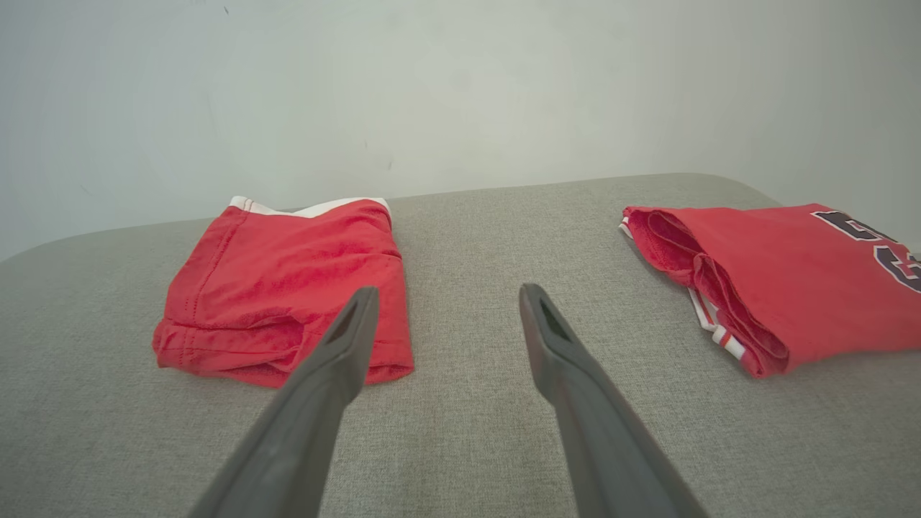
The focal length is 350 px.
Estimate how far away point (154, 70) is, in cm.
52.3
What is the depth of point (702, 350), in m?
0.21
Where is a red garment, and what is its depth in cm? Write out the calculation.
Location: (276, 268)
Edge pixels: (168, 291), (404, 294)
Span in pixels = √((404 − 168)² + (294 − 291)²) = 236 px
Physical span ≈ 15.1 cm
Distance from the camera = focal length × physical span / span in pixels = 350 × 15.1 / 236 = 22.4 cm
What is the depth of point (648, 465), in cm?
5.7
